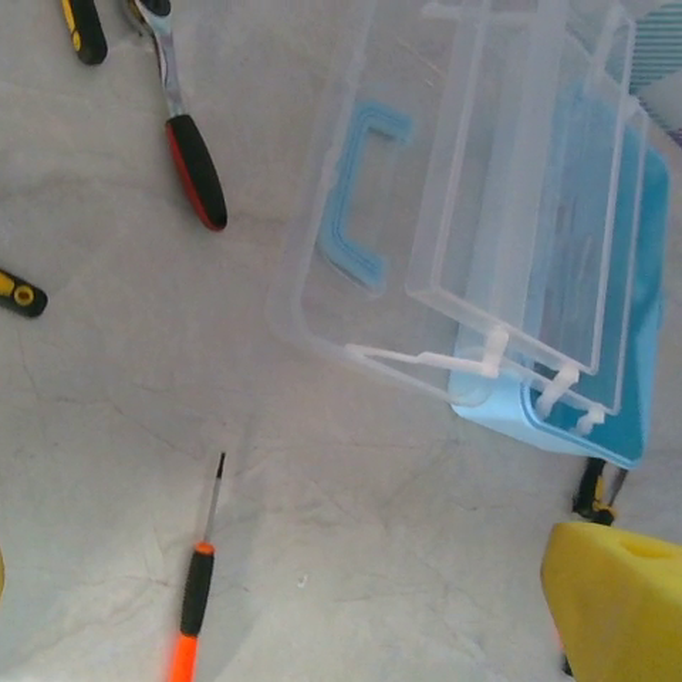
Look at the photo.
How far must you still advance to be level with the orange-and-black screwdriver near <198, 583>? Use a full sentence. The forward offset of the orange-and-black screwdriver near <198, 583> from the gripper's fingertips along the tool axis is 14.1 cm.
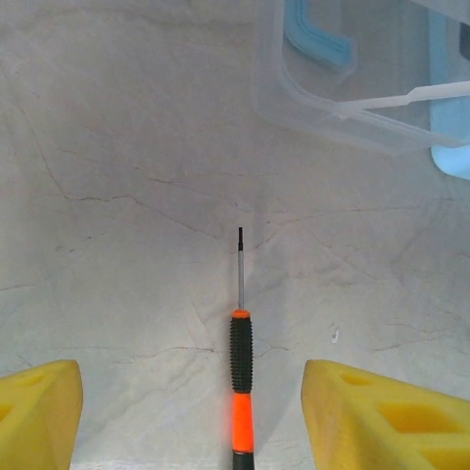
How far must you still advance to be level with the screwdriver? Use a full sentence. The forward offset of the screwdriver from the gripper's fingertips along the tool axis is 10.2 cm.
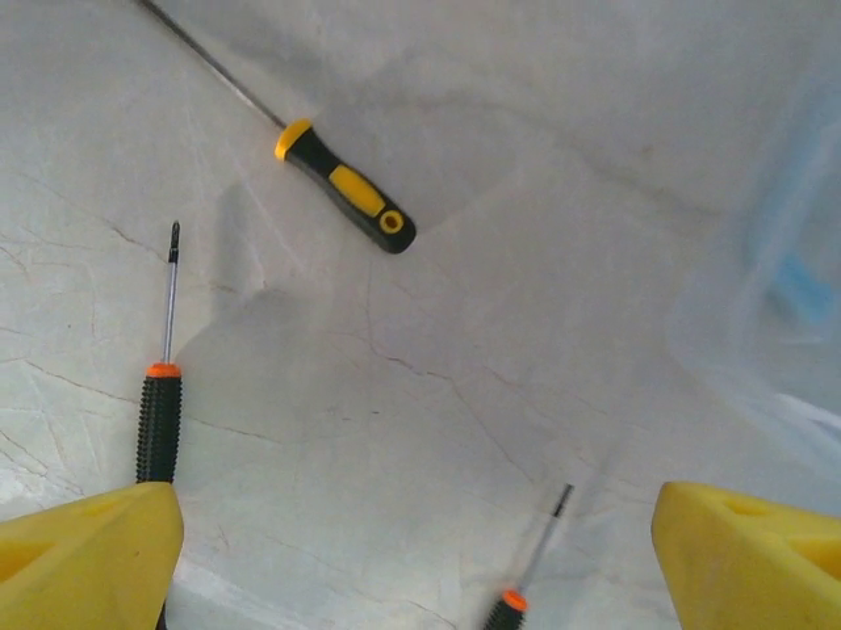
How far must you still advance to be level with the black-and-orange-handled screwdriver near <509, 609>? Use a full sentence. The forward offset of the black-and-orange-handled screwdriver near <509, 609> from the gripper's fingertips along the tool axis is 6.7 cm.
